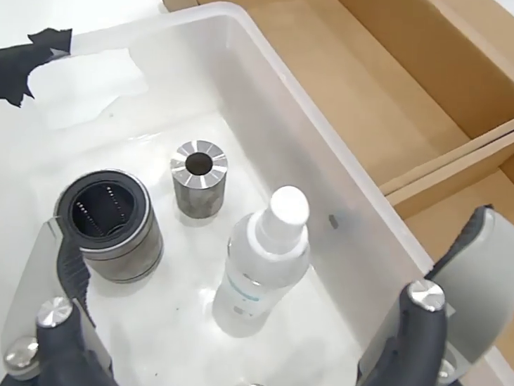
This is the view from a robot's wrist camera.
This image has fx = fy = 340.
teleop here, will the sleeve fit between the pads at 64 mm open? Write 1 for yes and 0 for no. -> 1
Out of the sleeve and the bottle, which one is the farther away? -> sleeve
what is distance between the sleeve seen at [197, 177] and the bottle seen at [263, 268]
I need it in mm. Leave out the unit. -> 98
